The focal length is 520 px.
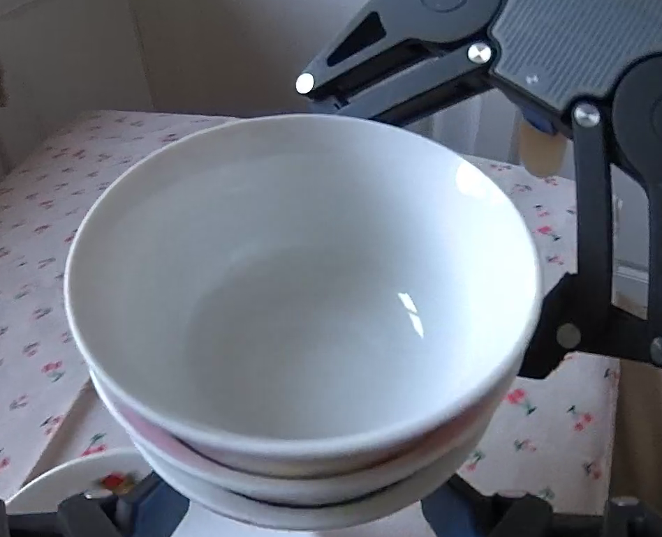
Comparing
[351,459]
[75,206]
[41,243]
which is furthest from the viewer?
[75,206]

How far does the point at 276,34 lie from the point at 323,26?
8.8 cm

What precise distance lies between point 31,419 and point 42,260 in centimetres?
15.6

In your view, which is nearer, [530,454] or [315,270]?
[315,270]

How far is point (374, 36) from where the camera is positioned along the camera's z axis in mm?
177

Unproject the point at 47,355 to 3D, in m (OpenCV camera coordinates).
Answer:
(-0.190, 0.053, 0.308)

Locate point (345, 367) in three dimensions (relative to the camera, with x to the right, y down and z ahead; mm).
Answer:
(4, 27, 141)

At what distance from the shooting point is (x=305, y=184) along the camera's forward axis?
15.4cm

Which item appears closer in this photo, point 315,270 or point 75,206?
point 315,270

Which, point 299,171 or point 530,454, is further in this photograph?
point 530,454

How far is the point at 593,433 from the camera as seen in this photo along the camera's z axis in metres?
0.248

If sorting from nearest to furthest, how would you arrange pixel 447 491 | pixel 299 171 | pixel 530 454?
pixel 447 491 < pixel 299 171 < pixel 530 454

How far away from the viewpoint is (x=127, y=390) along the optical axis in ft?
0.274

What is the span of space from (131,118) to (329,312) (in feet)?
1.644

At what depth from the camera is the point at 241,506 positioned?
0.291 feet

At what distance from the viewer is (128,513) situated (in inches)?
3.66

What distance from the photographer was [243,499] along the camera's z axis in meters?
0.088

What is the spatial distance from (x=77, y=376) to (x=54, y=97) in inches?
25.71

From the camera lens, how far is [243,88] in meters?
0.931

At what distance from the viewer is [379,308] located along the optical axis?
0.496 feet

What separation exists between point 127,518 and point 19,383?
0.849ft

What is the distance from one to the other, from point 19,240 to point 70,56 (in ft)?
1.708

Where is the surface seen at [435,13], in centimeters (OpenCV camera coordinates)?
(3.5, -8.7, 15.9)
